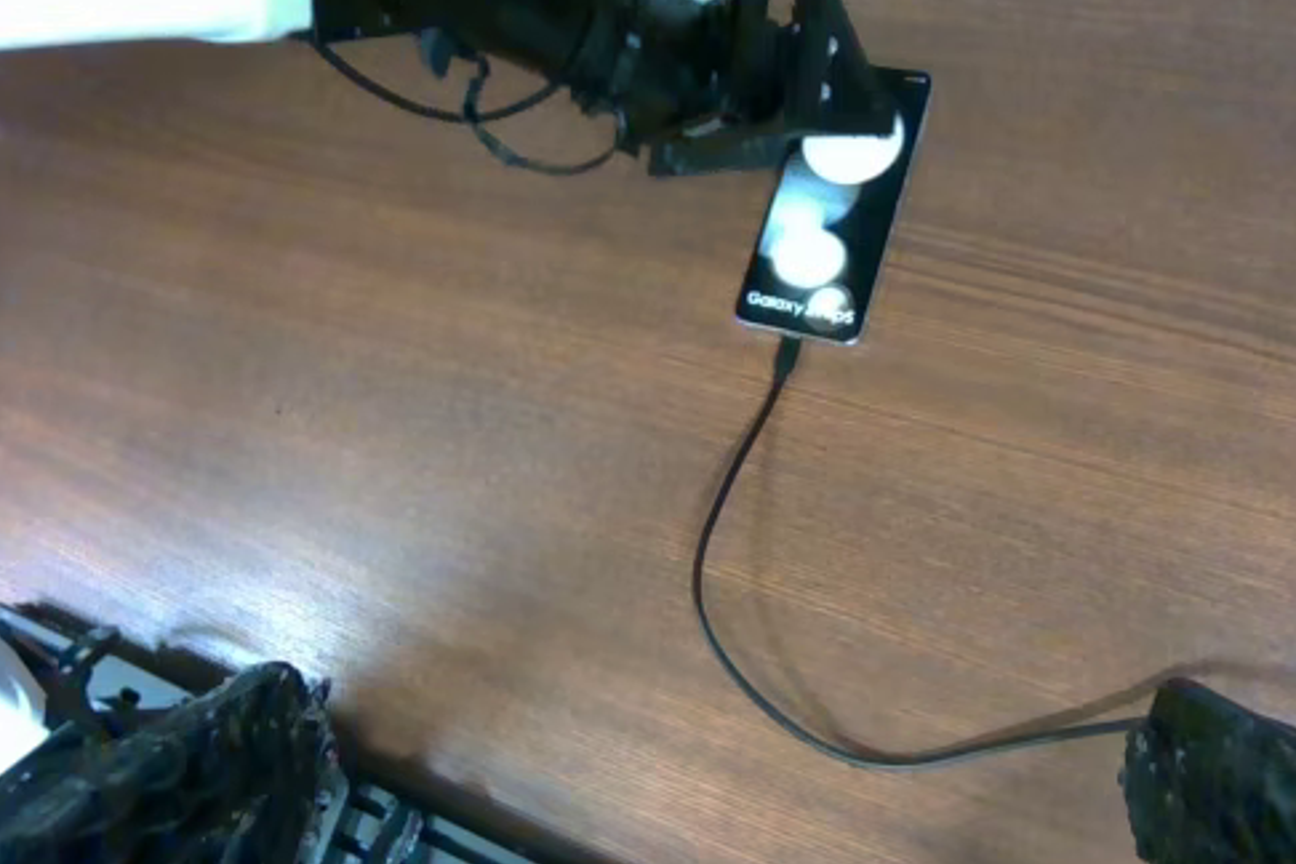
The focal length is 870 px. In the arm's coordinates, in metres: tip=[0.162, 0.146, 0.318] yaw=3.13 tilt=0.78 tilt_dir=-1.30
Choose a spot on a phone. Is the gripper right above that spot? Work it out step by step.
Phone: at (814, 268)
Spot straight below the gripper: (926, 686)
Error right in the image ≈ -0.047 m
Error up in the image ≈ 0.216 m
Image right, in the arm's axes = (cos(yaw), sin(yaw)) = (cos(3.13), sin(3.13)) = (-1.000, 0.012)
Image up, in the arm's axes = (-sin(yaw), cos(yaw)) = (-0.012, -1.000)
Move = error right · image right + error up · image up = -0.047 · (-1.000, 0.012) + 0.216 · (-0.012, -1.000) = (0.044, -0.217) m
Goal = tip + move = (0.162, 0.146) + (0.044, -0.217) = (0.206, -0.071) m
Length of the move = √(0.044² + (-0.217)²) = 0.221 m
Lined up (within 0.02 m)? 0.221 ≥ 0.02, so no
